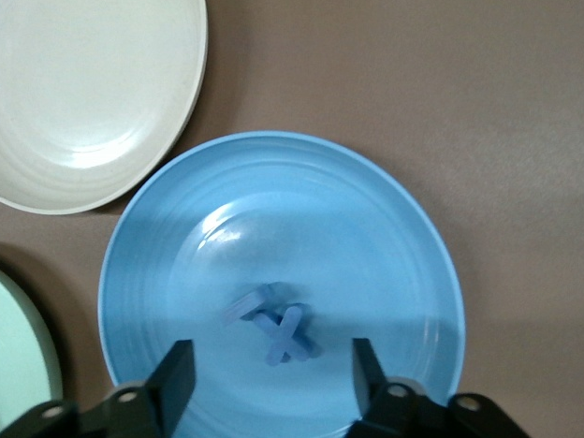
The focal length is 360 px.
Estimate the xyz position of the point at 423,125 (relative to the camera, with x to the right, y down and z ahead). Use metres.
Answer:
(0.071, -0.050, 0.193)

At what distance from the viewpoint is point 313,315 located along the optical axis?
0.205 meters

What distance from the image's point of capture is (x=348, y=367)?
0.201m

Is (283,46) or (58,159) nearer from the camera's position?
(283,46)

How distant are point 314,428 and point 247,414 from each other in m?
0.041

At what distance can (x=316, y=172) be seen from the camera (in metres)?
0.194

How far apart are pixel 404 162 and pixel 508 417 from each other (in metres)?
0.132

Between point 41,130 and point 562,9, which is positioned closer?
point 562,9

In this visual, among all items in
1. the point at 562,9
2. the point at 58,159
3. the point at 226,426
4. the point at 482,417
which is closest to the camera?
the point at 482,417

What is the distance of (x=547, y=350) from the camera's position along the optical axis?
184 mm

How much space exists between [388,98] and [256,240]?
108 millimetres

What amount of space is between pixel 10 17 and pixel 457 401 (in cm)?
33.8

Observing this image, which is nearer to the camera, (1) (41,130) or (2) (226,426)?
(2) (226,426)

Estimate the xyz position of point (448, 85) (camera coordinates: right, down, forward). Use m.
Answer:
(0.083, -0.071, 0.190)

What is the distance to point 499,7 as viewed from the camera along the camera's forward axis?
183mm

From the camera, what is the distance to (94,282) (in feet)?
0.797

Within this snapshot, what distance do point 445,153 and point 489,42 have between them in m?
0.060

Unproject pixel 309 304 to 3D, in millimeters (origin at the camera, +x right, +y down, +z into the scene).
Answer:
(10, 49, 205)

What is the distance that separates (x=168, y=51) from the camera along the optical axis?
0.722ft

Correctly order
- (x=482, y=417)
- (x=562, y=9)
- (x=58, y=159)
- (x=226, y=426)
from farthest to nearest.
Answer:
(x=58, y=159)
(x=226, y=426)
(x=562, y=9)
(x=482, y=417)

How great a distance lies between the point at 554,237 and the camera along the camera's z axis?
18.1 cm

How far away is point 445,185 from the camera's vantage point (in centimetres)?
19.2

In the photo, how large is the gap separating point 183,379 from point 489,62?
0.209 m
